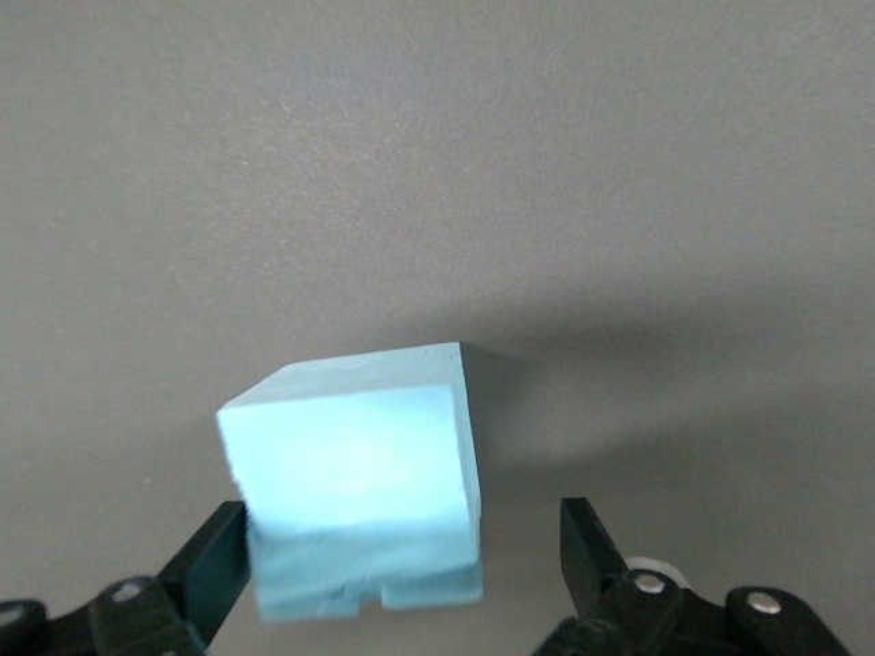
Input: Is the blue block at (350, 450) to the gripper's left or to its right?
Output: That's left.
